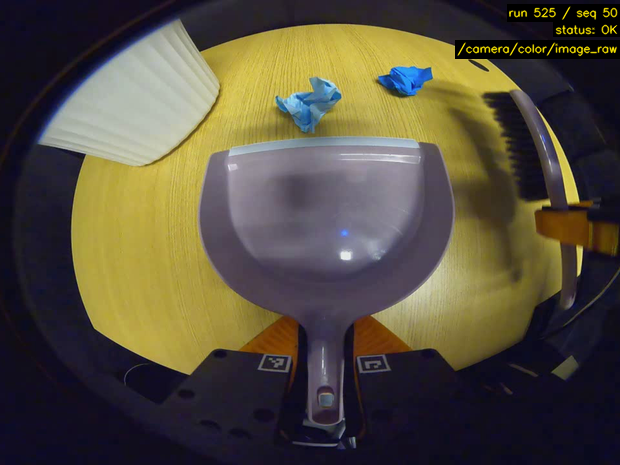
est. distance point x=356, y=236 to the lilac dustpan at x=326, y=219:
0.03 meters.
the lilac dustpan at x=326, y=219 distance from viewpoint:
0.16 meters.
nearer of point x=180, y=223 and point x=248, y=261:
Point x=248, y=261.
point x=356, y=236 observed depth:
0.15 meters.
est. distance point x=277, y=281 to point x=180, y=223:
0.13 meters.
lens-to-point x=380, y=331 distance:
0.10 meters.
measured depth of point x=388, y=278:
0.13 meters.
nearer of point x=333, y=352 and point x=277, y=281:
Point x=333, y=352.
